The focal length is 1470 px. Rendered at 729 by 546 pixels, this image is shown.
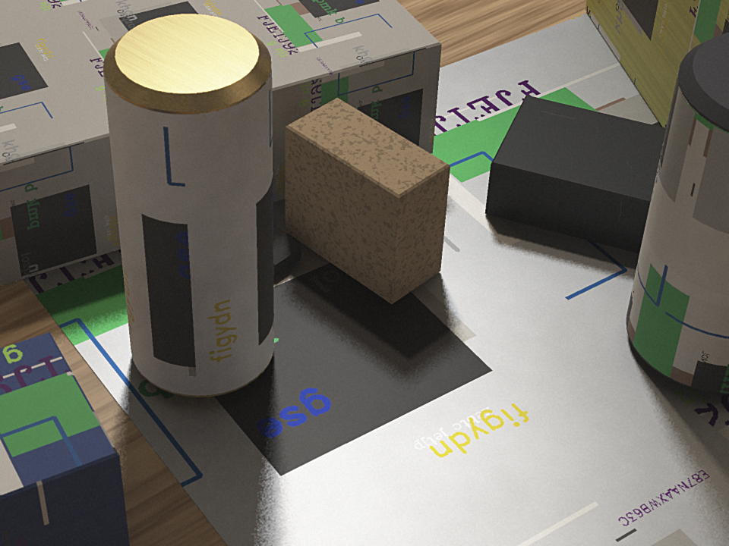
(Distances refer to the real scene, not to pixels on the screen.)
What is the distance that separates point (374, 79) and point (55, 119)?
0.430 ft

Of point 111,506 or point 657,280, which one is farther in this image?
point 657,280

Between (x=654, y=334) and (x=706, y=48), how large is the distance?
0.354 feet

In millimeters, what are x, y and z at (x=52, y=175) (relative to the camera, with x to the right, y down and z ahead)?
(-117, -37, 556)

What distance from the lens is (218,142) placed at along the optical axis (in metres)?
0.46

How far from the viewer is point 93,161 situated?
56.1 centimetres

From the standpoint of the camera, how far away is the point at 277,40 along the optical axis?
1.997 feet

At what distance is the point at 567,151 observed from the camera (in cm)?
61.0

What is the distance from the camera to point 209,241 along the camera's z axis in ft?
1.58

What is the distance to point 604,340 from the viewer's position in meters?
0.57

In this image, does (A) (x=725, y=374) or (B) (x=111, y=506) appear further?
(A) (x=725, y=374)

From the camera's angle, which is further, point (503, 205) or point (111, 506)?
point (503, 205)

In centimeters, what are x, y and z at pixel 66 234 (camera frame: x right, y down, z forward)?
(-11.7, -1.5, 57.6)

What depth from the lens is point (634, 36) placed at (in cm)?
68.8

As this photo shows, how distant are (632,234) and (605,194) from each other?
2.2 cm

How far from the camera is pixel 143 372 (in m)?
0.54

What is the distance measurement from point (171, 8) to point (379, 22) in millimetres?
88
